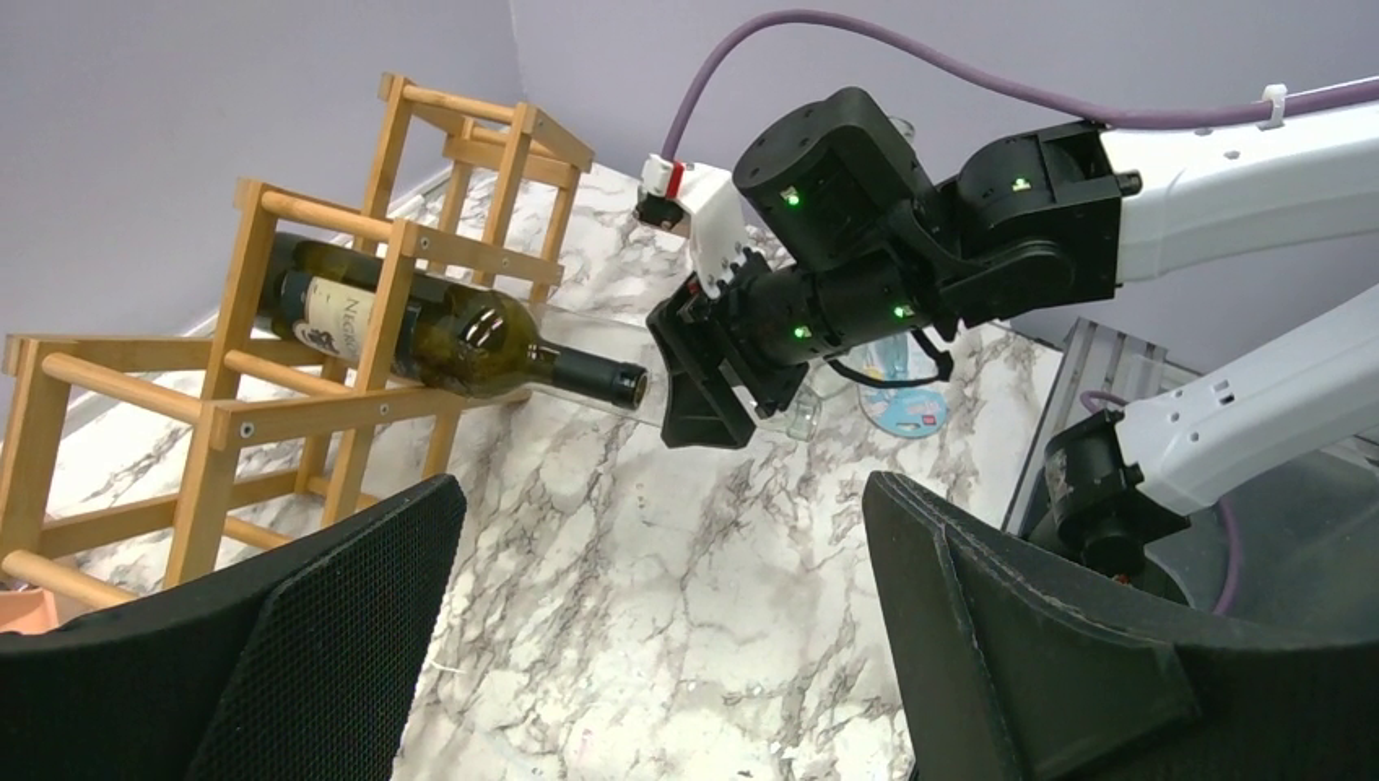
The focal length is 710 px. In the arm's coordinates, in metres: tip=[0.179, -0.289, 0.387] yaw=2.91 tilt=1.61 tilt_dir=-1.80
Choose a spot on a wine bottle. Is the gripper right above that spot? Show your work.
Wine bottle: pixel (472, 350)
Where the gripper would land: below the image
Error right in the image ~ -0.120 m
Error up in the image ~ 0.240 m
Image right, in the arm's axes = (cos(yaw), sin(yaw)) = (cos(2.91), sin(2.91)) = (-0.973, 0.230)
Image up, in the arm's axes = (-sin(yaw), cos(yaw)) = (-0.230, -0.973)
Move = error right * image right + error up * image up = -0.120 * (-0.973, 0.230) + 0.240 * (-0.230, -0.973) = (0.062, -0.261) m
New position = tip + move = (0.179, -0.289) + (0.062, -0.261) = (0.241, -0.550) m
Length of the move = sqrt(0.062**2 + (-0.261)**2) = 0.268 m
Lined up (within 0.02 m)? 0.268 >= 0.02, so no
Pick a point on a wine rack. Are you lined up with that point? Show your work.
Wine rack: pixel (529, 147)
Where the gripper would land: below the image
Error right in the image ~ -0.101 m
Error up in the image ~ 0.388 m
Image right, in the arm's axes = (cos(yaw), sin(yaw)) = (cos(2.91), sin(2.91)) = (-0.973, 0.230)
Image up, in the arm's axes = (-sin(yaw), cos(yaw)) = (-0.230, -0.973)
Move = error right * image right + error up * image up = -0.101 * (-0.973, 0.230) + 0.388 * (-0.230, -0.973) = (0.009, -0.401) m
New position = tip + move = (0.179, -0.289) + (0.009, -0.401) = (0.188, -0.690) m
Length of the move = sqrt(0.009**2 + (-0.401)**2) = 0.401 m
Lined up (within 0.02 m)? 0.401 >= 0.02, so no
